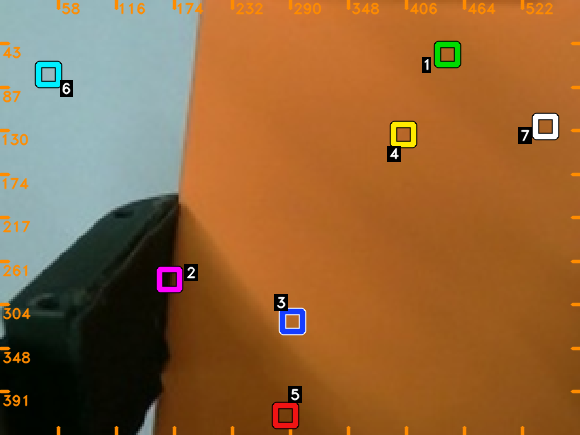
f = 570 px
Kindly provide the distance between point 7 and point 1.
1.8 cm.
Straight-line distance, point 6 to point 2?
13.0 cm.
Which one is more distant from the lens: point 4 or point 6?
Point 6.
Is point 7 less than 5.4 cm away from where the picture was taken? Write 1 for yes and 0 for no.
0
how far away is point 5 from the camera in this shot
7.8 cm.
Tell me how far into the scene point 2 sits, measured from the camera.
8.4 cm.
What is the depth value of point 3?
8.0 cm.
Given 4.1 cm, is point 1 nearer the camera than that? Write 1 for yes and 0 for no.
0
